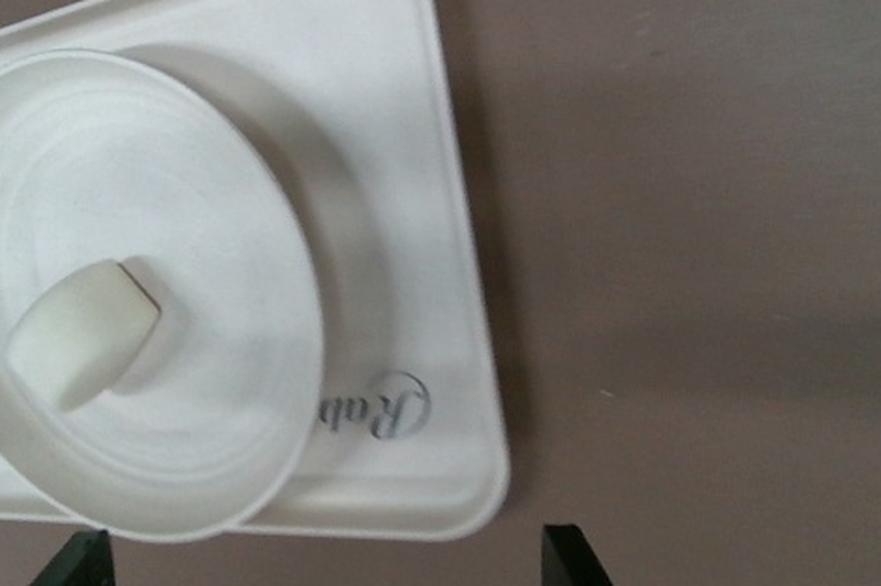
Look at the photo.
Operator: Would the claim that the plate at (222,198) is smaller than the bun be incorrect for the real objects?
A. no
B. yes
Robot: B
Operator: Does the plate at (222,198) need a smaller clear spot on the shelf than the bun before the robot sets it down?
A. no
B. yes
Robot: A
